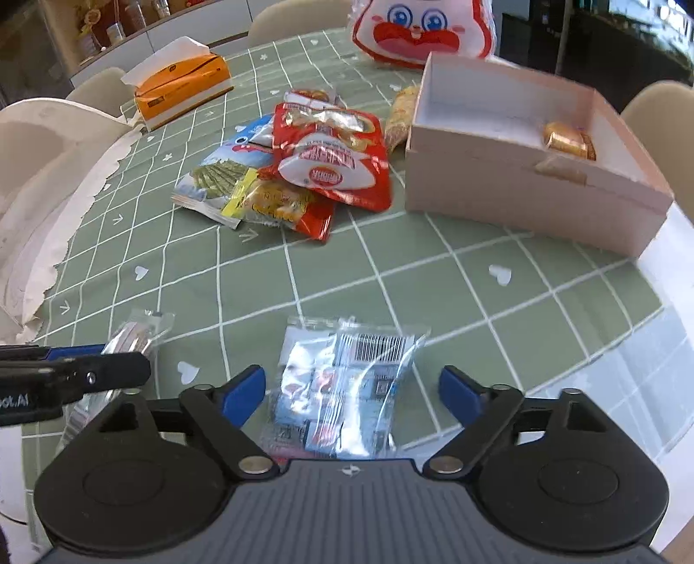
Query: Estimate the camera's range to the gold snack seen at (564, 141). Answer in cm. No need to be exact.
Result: 24 cm
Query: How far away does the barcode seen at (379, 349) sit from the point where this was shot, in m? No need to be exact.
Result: 0.15 m
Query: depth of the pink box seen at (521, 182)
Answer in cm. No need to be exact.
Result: 18 cm
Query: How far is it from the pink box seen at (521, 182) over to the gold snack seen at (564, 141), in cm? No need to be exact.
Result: 14 cm
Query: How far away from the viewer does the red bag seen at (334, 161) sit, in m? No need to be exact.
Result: 0.23 m
